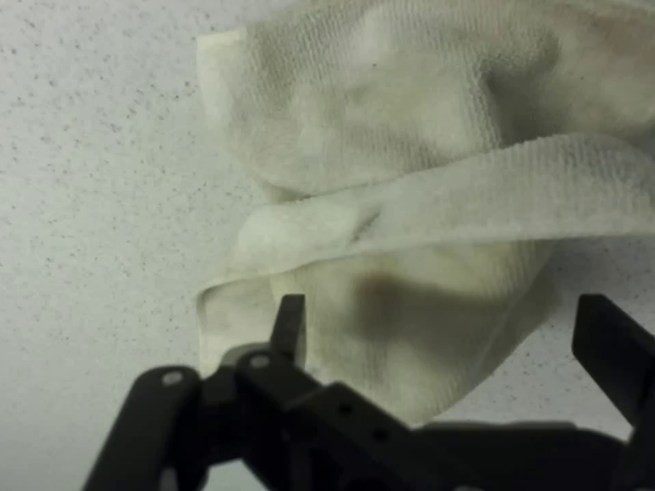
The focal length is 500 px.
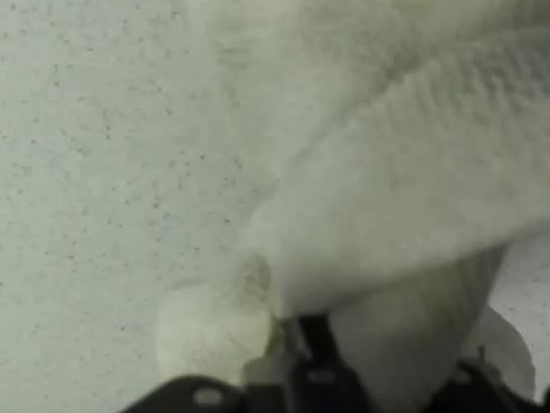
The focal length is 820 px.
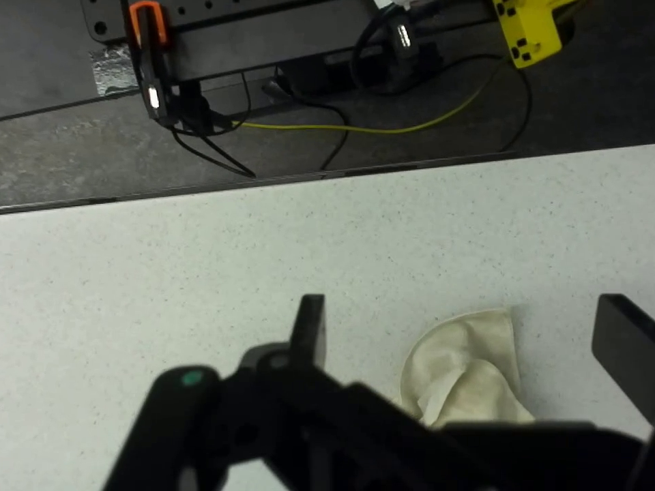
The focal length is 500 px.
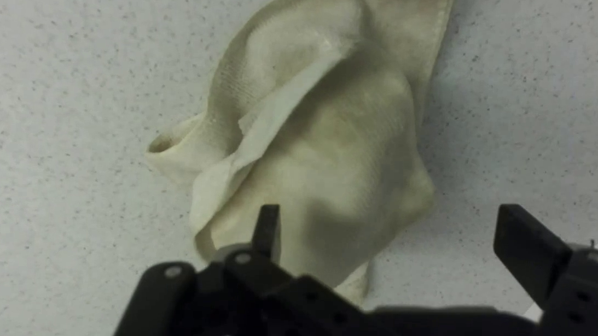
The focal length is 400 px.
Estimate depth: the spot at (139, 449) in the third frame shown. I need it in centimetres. 9.0
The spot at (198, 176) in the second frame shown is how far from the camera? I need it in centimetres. 31.2
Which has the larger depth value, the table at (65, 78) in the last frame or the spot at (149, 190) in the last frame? spot at (149, 190) in the last frame
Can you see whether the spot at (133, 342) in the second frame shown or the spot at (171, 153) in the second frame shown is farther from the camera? spot at (133, 342) in the second frame shown
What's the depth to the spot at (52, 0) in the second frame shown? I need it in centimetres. 25.6
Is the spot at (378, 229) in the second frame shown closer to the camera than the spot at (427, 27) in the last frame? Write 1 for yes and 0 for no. 1
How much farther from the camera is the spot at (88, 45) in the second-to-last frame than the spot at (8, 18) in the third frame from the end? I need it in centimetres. 21.9
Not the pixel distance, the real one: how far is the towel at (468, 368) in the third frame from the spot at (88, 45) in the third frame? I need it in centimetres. 45.3
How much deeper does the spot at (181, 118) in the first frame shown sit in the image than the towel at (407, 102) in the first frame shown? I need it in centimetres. 4.1
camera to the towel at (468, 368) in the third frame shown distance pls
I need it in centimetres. 42.9
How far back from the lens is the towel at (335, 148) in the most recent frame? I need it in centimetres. 16.9
